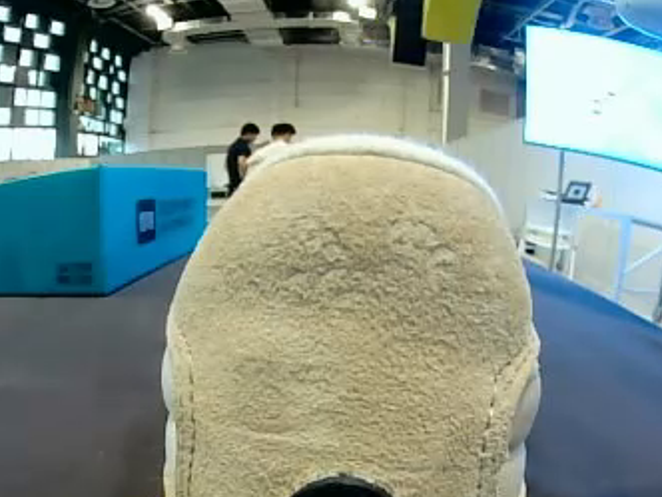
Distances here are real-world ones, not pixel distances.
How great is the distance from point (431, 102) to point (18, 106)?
6.29 meters

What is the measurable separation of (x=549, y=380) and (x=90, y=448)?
277 mm

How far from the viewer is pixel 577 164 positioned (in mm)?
3694

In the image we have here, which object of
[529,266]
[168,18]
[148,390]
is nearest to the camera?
[148,390]

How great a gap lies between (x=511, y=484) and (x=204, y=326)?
0.218 ft

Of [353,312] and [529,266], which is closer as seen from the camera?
[353,312]

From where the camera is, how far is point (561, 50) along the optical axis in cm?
169.3

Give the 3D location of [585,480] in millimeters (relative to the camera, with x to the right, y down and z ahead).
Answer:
(115, 97, 142)

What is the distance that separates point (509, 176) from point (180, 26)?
5405 millimetres

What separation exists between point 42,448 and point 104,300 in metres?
0.27

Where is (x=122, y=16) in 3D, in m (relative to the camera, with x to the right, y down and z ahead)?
(-3.220, -3.867, 5.392)

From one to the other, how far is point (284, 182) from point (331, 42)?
7.16 meters

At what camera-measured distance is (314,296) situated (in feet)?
0.23

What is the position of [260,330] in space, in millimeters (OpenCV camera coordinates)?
(-12, 14, 71)

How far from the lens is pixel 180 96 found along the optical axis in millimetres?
6558

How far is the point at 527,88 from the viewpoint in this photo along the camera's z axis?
70.56 inches

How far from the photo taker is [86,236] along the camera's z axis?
0.40m

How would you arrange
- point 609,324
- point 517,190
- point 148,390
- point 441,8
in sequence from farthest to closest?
point 517,190 > point 609,324 > point 148,390 > point 441,8

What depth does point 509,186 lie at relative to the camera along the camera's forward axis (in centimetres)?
494.0

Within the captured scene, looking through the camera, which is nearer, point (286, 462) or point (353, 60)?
point (286, 462)

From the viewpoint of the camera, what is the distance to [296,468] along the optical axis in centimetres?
6.4

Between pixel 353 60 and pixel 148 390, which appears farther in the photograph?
pixel 353 60

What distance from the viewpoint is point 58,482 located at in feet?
0.42
